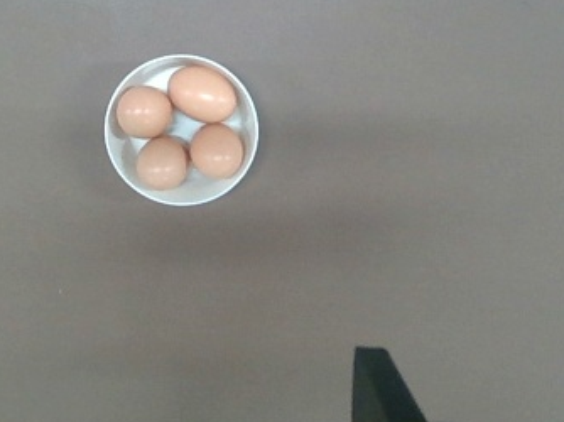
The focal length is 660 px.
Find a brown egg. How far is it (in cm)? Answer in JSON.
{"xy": [215, 146], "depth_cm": 50.8}
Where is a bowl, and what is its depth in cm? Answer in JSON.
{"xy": [196, 189], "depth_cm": 52.1}
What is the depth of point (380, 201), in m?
0.565
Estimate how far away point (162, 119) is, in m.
0.507
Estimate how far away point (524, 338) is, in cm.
58.5
